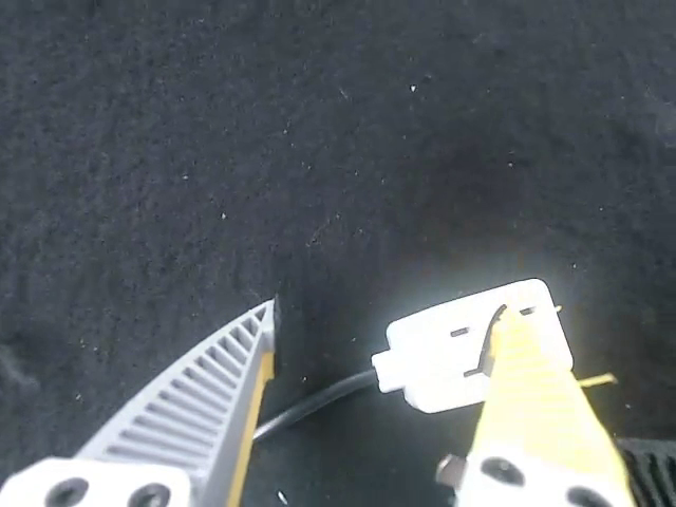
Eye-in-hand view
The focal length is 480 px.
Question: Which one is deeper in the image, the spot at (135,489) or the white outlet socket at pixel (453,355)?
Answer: The white outlet socket at pixel (453,355)

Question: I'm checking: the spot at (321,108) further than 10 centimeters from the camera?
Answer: Yes

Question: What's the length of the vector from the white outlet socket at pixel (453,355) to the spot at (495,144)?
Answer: ~8.4 centimeters

